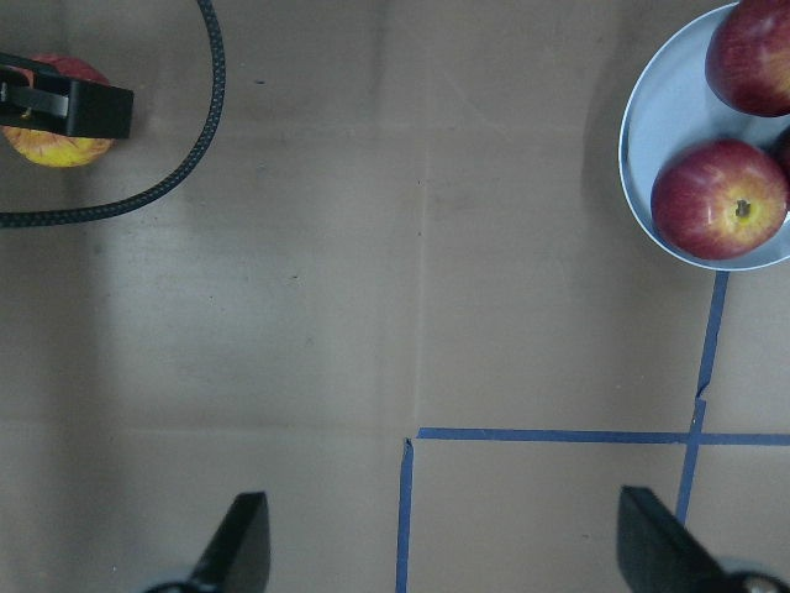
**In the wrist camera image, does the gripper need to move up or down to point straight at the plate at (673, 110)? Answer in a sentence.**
Shift up.

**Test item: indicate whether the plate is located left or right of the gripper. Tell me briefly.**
Right, no doubt.

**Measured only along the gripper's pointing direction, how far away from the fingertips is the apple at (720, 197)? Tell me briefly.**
Around 21.1 centimetres to go.

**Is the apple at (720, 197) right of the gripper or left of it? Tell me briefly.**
My answer: right.

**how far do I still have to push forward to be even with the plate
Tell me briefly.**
Approx. 26.3 centimetres.

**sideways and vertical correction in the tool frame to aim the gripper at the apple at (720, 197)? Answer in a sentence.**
Shift 18.8 centimetres right and 10.0 centimetres up.

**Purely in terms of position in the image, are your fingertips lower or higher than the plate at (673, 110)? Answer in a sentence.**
In the image, the fingertips appear lower than the plate at (673, 110).

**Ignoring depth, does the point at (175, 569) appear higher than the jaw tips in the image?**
No.

